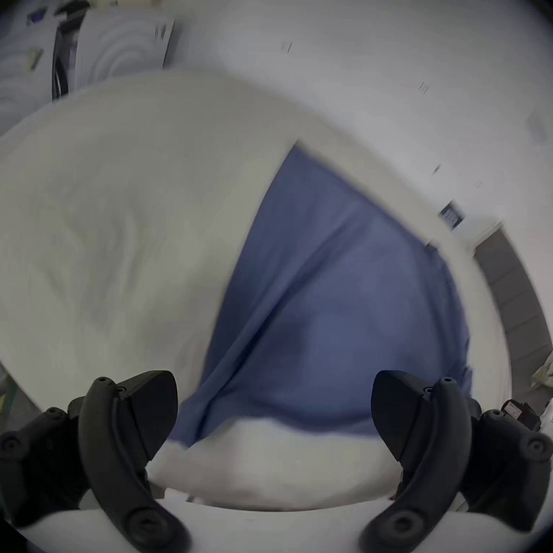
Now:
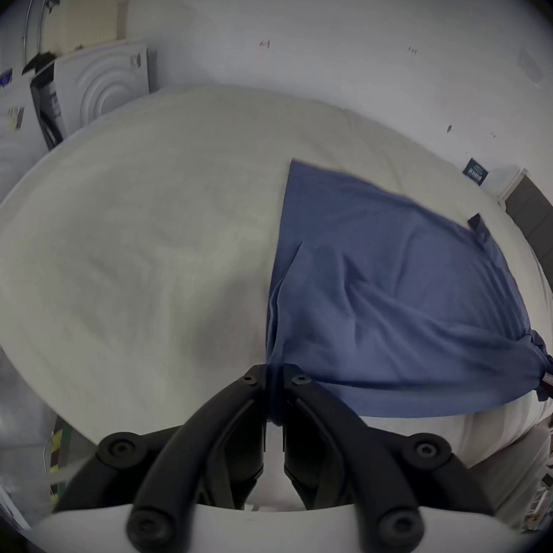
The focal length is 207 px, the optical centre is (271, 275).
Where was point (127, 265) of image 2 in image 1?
[98, 233]
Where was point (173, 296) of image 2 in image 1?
[132, 268]
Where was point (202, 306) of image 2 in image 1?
[156, 282]
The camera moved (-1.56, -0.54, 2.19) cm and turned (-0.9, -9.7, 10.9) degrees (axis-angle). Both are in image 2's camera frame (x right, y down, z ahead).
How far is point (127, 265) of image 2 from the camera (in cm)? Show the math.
In image 1: (98, 233)
Lens distortion: too large to triangulate
Estimated depth ≈ 18.4 cm
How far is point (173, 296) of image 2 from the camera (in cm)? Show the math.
In image 1: (132, 268)
Lens distortion: too large to triangulate
Estimated depth ≈ 17.8 cm
